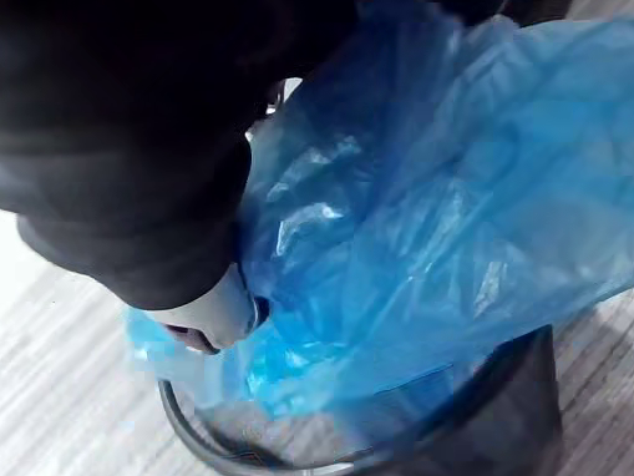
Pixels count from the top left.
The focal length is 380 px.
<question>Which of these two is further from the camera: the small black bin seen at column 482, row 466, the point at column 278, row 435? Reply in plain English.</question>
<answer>Of the two, the small black bin seen at column 482, row 466 and the point at column 278, row 435, the farther is the small black bin seen at column 482, row 466.</answer>
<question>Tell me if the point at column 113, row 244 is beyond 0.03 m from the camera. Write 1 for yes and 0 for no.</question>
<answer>1</answer>
